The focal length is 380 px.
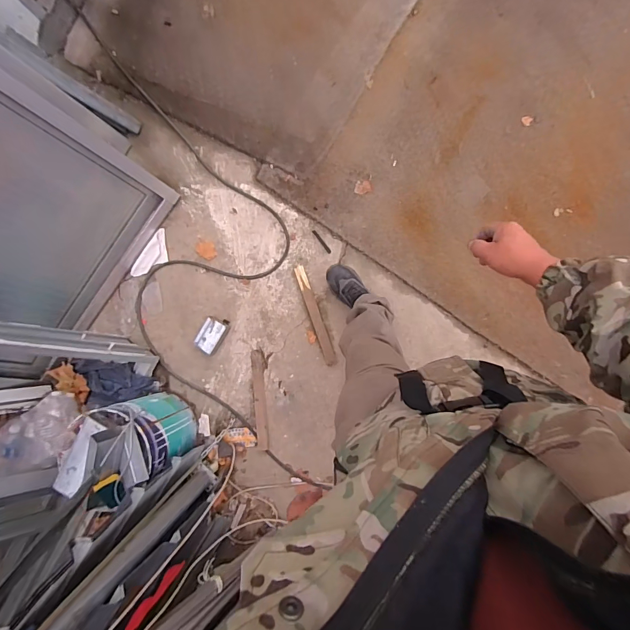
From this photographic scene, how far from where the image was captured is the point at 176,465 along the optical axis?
4.023ft

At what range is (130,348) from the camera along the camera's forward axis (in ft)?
4.406

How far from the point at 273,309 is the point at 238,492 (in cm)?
70.0

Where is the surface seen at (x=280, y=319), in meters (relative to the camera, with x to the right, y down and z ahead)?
(-0.129, 0.015, 1.429)

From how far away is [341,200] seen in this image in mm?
1394

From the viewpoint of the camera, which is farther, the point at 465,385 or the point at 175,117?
the point at 175,117

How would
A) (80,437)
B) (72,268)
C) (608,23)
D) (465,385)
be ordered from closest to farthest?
(465,385)
(80,437)
(608,23)
(72,268)

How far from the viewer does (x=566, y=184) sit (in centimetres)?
134.2

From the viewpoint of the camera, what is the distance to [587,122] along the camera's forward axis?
132.1cm

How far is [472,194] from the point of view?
1.348 m

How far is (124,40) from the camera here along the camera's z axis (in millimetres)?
1471

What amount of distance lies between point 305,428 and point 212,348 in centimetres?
45.7

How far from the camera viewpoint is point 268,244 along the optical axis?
56.49 inches

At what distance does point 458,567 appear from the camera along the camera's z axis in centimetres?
20.7

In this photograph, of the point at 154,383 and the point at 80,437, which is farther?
the point at 154,383

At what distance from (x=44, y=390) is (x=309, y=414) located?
1105 mm

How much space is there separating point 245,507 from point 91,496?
0.547 metres

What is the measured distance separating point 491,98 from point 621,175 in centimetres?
51.5

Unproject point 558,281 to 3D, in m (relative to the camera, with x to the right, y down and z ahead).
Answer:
(0.295, -0.041, 0.464)

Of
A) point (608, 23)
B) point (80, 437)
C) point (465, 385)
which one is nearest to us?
point (465, 385)

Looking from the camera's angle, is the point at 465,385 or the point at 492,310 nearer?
the point at 465,385

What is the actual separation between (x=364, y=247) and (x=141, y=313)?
35.51 inches

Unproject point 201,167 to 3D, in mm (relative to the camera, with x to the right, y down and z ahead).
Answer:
(-431, -561, 1451)
